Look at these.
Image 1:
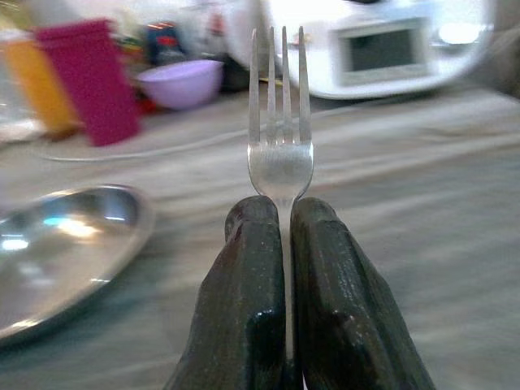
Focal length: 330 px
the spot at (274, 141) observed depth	13.0 centimetres.
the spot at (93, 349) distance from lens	18.0 centimetres.
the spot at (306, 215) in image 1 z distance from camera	8.4 centimetres.
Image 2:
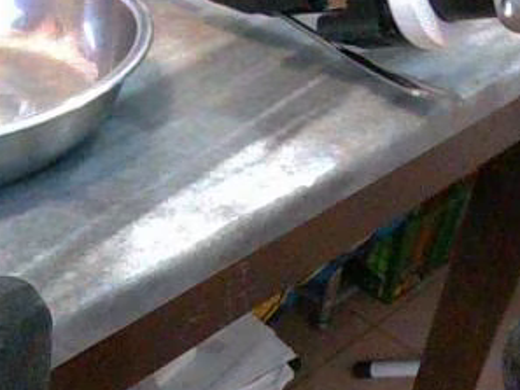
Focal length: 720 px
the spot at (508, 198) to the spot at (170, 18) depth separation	20.6 centimetres.
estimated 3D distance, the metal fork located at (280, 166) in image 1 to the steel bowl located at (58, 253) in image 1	21.6 centimetres.
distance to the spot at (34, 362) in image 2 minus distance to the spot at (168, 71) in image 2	-21.0 centimetres.
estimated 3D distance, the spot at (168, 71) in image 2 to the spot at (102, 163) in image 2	7.1 centimetres.
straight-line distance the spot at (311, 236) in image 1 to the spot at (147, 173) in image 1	31.6 centimetres.
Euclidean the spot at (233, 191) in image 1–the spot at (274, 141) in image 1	16.9 centimetres.
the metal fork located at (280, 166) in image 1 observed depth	12.4 centimetres.
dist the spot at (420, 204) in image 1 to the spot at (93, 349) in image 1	22.9 centimetres.
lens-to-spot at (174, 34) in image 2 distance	33.2 centimetres.
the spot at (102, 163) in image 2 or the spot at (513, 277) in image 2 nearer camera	The spot at (102, 163) in image 2.
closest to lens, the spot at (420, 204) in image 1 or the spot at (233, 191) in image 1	The spot at (420, 204) in image 1.
